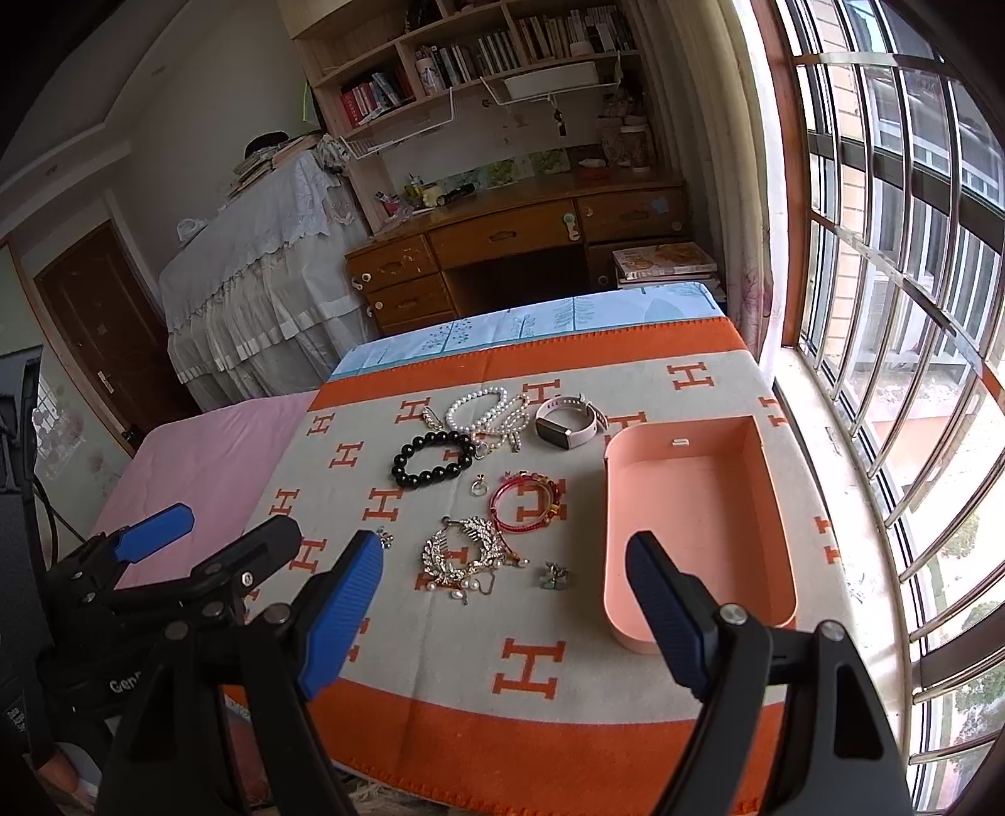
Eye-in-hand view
How wide do my fingers need to spread to hold the white watch at 553,432?
6.7 centimetres.

What distance separates the white watch at 553,432 from the camera?
37.4 centimetres.

